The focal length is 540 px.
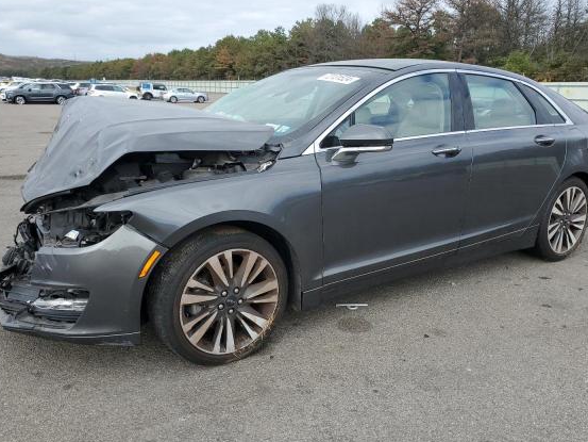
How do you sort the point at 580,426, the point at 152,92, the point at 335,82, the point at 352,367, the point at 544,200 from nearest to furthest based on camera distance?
the point at 580,426
the point at 352,367
the point at 335,82
the point at 544,200
the point at 152,92

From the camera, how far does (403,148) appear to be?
3.45m

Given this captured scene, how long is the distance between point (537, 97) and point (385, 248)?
6.81 ft

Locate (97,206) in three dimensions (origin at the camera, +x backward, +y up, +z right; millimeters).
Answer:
(-2681, 72, -964)

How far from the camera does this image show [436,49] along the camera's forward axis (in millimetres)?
56917

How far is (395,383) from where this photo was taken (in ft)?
9.16

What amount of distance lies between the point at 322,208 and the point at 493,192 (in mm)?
1537

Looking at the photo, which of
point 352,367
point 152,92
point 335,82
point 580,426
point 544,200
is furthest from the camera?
point 152,92

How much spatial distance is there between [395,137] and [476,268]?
1.66 meters

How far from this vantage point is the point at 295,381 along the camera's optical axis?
2.82m

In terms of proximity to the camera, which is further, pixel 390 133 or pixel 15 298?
pixel 390 133

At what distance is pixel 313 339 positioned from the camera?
10.8ft

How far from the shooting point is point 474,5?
55.8 m

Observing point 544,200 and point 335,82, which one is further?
point 544,200

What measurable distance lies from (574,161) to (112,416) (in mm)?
3947

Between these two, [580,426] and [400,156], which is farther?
[400,156]

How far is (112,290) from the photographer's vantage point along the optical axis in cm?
262

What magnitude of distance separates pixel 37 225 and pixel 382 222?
2040 millimetres

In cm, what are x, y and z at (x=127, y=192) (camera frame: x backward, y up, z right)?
(-273, 14, -83)

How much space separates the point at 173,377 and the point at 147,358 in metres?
0.28

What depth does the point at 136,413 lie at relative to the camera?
255cm

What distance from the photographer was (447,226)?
3.71m

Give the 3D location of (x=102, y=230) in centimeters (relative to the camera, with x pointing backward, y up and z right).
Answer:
(-270, -5, -94)
